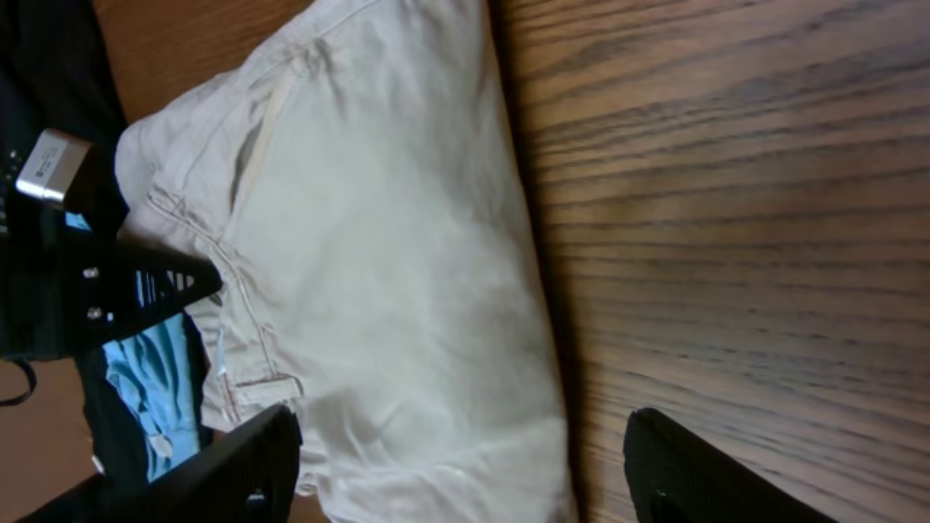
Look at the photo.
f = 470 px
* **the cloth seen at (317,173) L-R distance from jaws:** Left: 6.7 cm
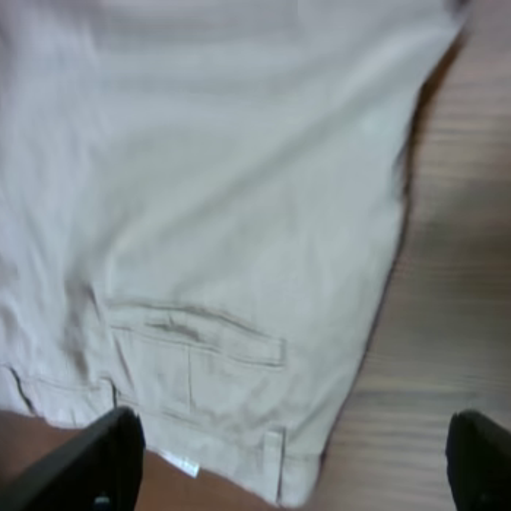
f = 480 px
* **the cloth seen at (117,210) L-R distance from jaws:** Left: 11.5 cm
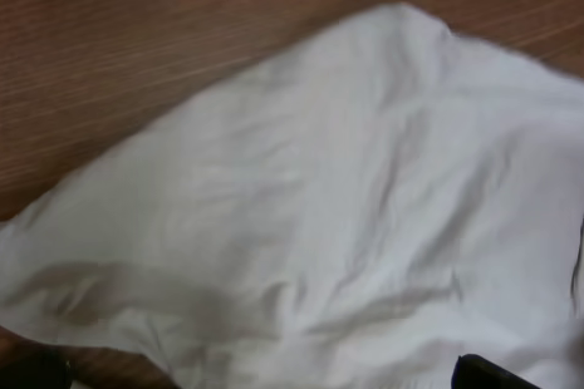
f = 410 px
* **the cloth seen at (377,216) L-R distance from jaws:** Right: 8.8 cm
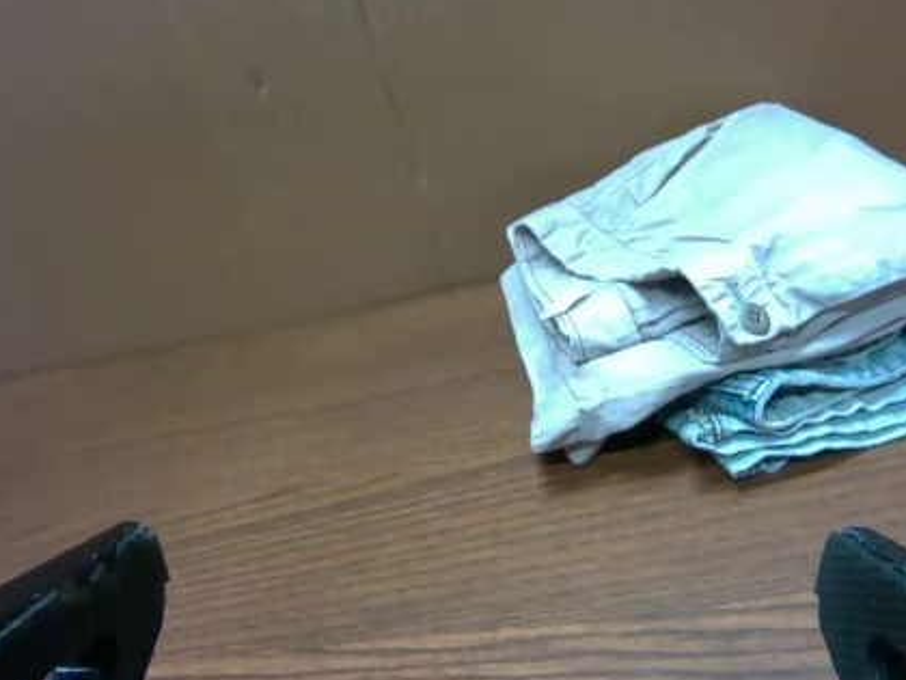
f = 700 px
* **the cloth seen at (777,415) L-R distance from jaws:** Right: 13.7 cm
